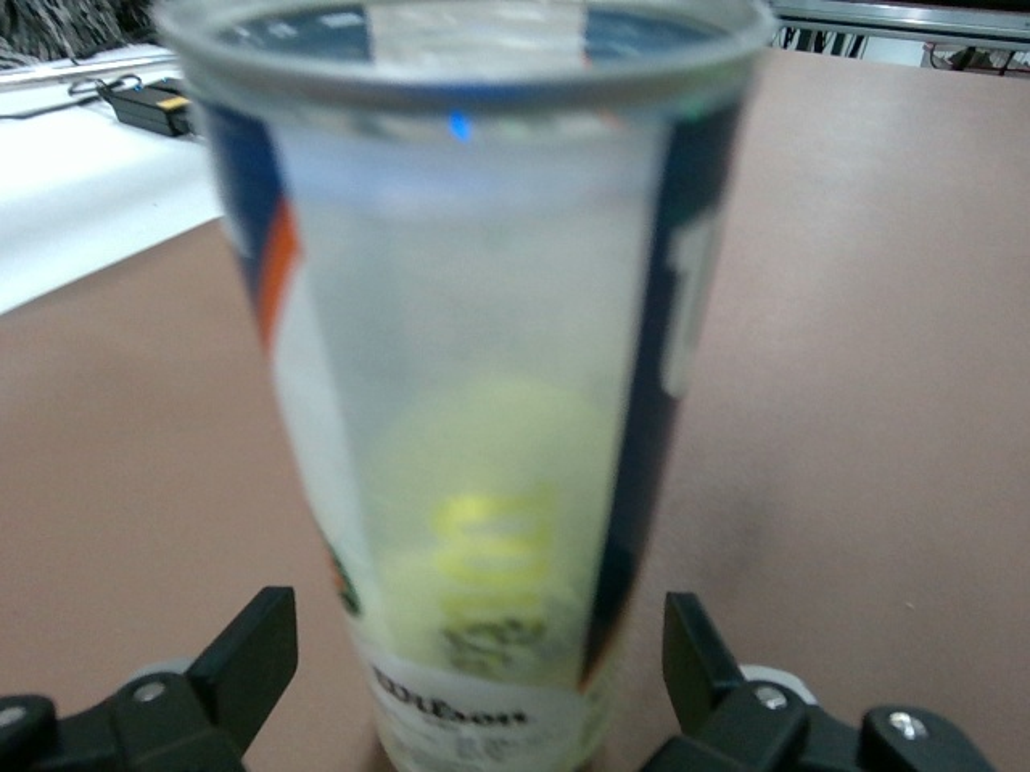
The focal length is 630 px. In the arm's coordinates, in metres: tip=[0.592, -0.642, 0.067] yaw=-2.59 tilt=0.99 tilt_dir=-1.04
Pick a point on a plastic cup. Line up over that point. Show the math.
Plastic cup: at (473, 185)
Where the gripper would land: (486, 739)
Offset right in the image ≈ 0.003 m
Offset up in the image ≈ -0.016 m (as if seen from straight overhead; perspective puts the point's pixel above the landing spot)
Image right, in the arm's axes = (cos(yaw), sin(yaw)) = (cos(-2.59), sin(-2.59)) = (-0.852, -0.524)
Image up, in the arm's axes = (-sin(yaw), cos(yaw)) = (0.524, -0.852)
Move = offset right × image right + offset up × image up = 0.003 × (-0.852, -0.524) + (-0.016) × (0.524, -0.852) = (-0.011, 0.012) m
Goal = tip + move = (0.592, -0.642) + (-0.011, 0.012) = (0.581, -0.630) m
Length of the move = √((-0.011)² + 0.012²) = 0.016 m
Lined up to begin with (within 0.02 m)? 0.016 < 0.02, so yes
